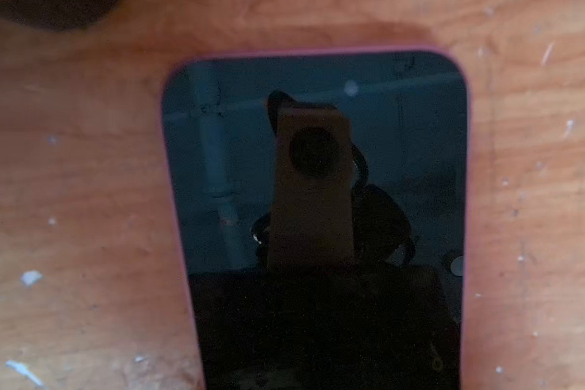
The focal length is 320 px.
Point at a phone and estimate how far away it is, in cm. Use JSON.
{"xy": [269, 145], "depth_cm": 7.5}
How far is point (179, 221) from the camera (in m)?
0.081
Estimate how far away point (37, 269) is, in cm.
8.3
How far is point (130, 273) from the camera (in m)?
0.085
